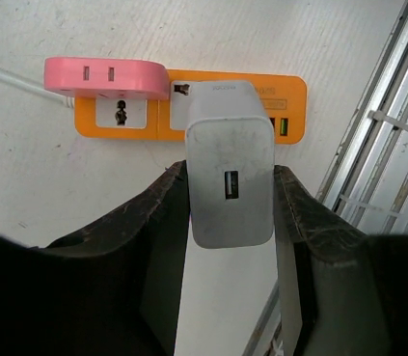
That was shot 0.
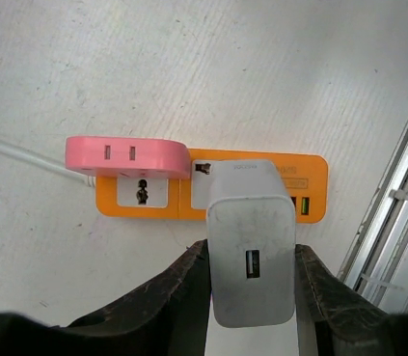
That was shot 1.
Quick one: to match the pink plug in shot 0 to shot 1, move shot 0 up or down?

down

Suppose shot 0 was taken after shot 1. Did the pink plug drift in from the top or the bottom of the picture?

the bottom

